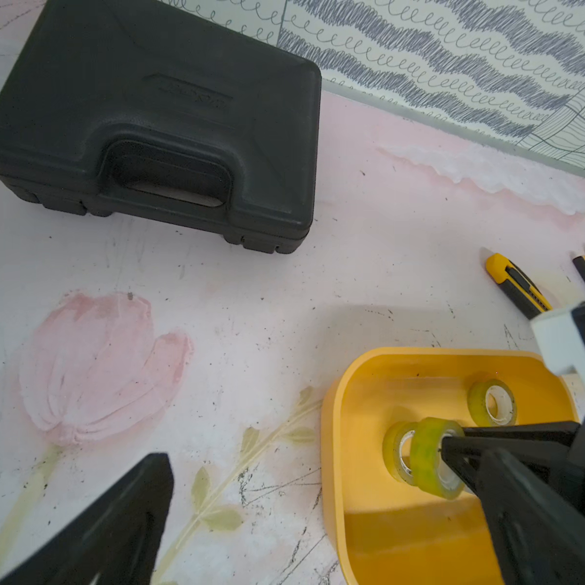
| the yellow utility knife at 518,287 left-right relation to gripper | Right |
| vertical aim offset for the black case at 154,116, gripper frame | Up 0.082 m |
| end effector to the black case axial | 0.221 m |
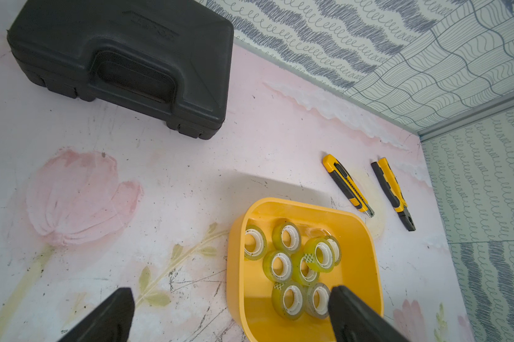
| the black case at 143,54 left-right relation to gripper | Left |
| vertical aim offset for the black case, gripper frame | Up 0.101 m |
| end effector to the yellow utility knife at 335,168 axial | 0.326 m |
